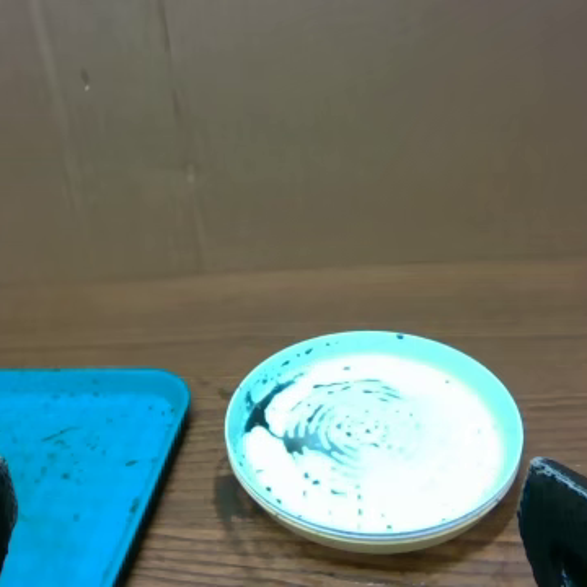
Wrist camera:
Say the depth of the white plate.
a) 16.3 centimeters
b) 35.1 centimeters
b
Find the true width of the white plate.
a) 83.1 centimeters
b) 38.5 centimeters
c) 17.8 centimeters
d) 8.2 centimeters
c
